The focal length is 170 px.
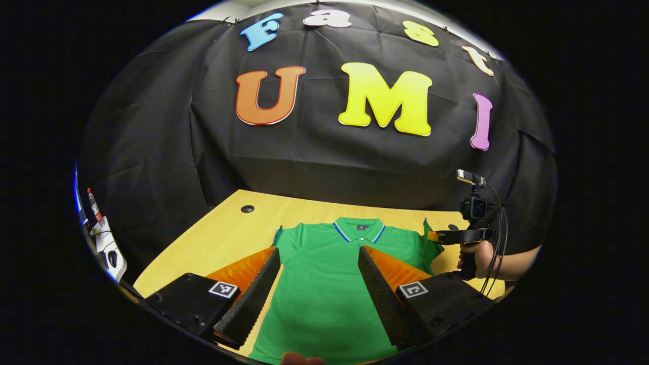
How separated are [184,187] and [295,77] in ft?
2.362

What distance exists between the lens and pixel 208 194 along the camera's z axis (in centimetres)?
70.3

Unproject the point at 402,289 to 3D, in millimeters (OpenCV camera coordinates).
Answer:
(43, 65, 63)

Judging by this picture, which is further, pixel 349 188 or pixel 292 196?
pixel 292 196

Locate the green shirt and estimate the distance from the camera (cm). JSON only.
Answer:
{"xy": [325, 283], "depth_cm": 29.4}

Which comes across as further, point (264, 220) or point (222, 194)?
point (222, 194)

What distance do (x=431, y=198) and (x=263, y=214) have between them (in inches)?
26.68

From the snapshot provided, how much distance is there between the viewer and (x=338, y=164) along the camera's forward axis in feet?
1.883

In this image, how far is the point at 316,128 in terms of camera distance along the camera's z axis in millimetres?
539

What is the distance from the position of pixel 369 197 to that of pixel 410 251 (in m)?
0.294

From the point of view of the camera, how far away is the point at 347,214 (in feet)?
1.900

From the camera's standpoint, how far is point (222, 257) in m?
0.322

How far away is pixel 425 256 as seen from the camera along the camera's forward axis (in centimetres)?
33.2

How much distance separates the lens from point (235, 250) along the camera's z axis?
1.172 feet

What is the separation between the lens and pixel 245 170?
64.5 centimetres

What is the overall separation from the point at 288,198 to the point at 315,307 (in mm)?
498

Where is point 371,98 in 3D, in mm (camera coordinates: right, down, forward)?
(166, -338, 467)

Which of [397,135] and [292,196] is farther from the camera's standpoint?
[292,196]
